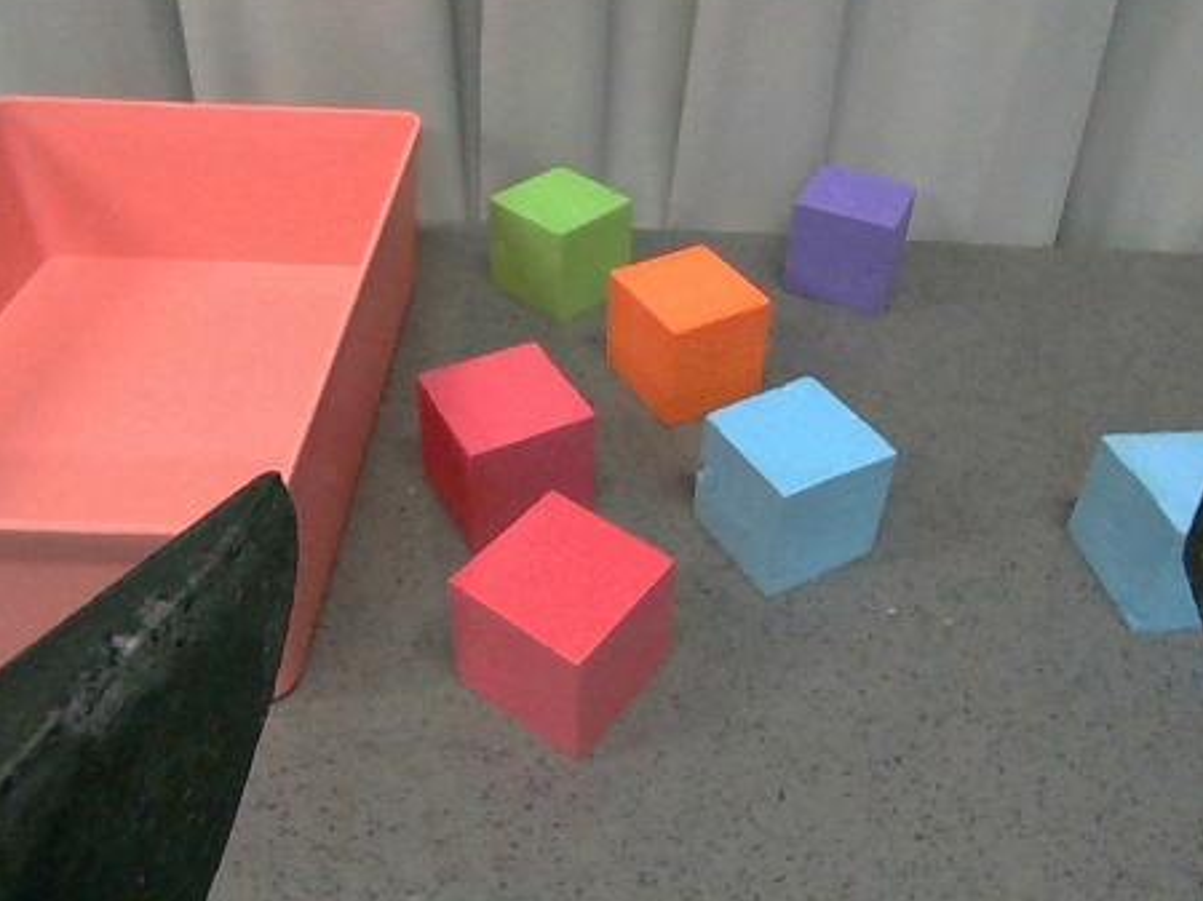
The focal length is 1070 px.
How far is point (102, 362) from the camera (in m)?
0.570
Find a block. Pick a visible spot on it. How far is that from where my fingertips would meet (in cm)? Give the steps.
Where the fingertips would meet: at (742, 514), depth ~ 10.2 cm
Block: at (562, 610), depth ~ 37.1 cm
Ahead = object depth - fingertip depth = 37.1 - 10.2 = 26.9 cm
Right of the fingertips ~ -3.5 cm
Down from the fingertips ~ 8.3 cm
Distance = sqrt(ahead**2 + right**2 + down**2) = sqrt(26.9**2 + (-3.5)**2 + 8.3**2) = 28.4 cm
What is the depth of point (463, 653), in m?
0.400
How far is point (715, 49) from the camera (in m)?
0.648
